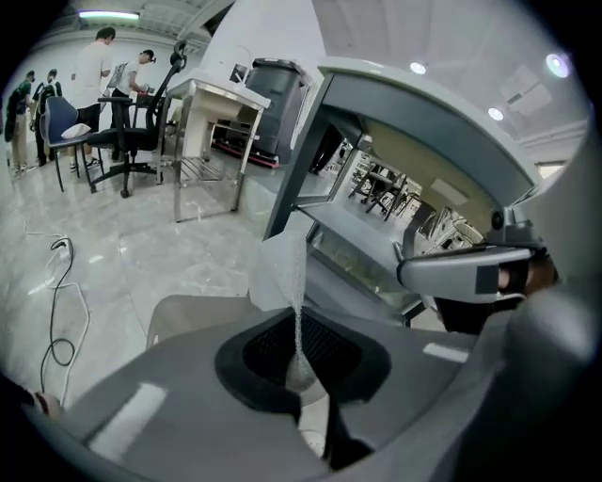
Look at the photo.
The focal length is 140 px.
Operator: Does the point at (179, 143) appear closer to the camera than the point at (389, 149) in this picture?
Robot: No.
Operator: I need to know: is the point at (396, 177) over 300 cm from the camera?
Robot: No.
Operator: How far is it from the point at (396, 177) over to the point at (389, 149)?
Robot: Around 134.9 cm.
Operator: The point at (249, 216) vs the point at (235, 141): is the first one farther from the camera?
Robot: No.
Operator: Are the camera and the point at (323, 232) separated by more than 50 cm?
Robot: Yes.
